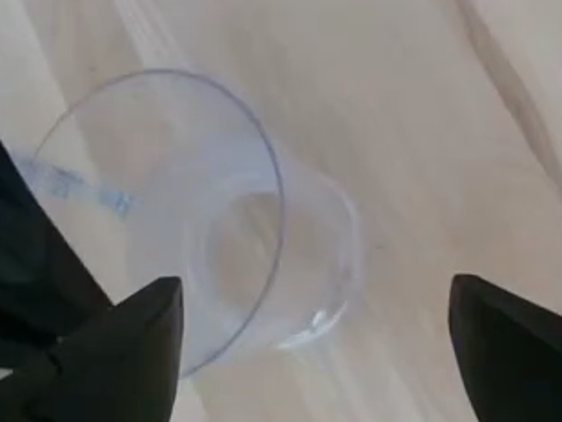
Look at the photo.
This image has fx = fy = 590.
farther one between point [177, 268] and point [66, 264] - Point [177, 268]
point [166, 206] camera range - 0.290 m
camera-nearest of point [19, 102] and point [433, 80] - Point [433, 80]
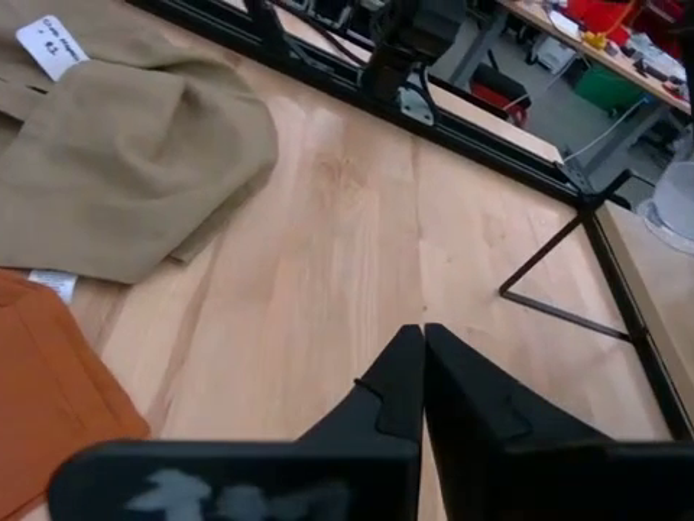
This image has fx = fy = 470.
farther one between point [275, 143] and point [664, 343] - Point [275, 143]
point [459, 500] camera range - 0.075 m
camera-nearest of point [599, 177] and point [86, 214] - Point [86, 214]
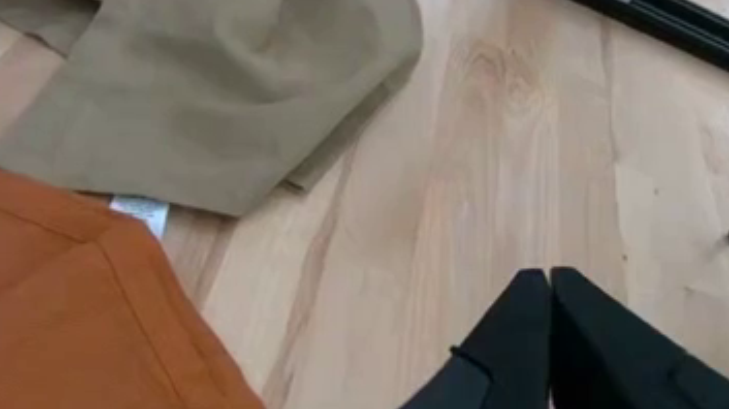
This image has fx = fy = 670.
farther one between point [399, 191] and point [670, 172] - Point [670, 172]
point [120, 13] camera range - 0.397 m
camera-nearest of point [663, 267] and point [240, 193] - Point [240, 193]
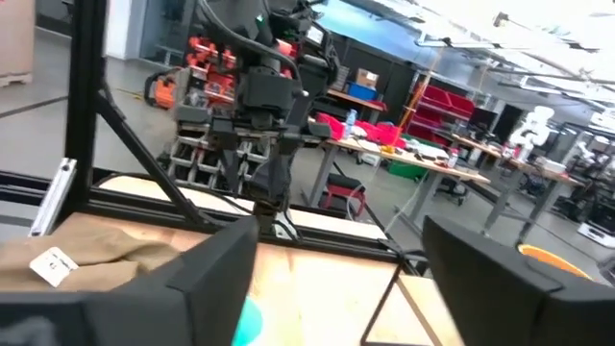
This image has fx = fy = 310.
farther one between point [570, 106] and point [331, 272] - Point [570, 106]
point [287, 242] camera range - 0.698 m
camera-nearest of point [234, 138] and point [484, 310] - Point [484, 310]
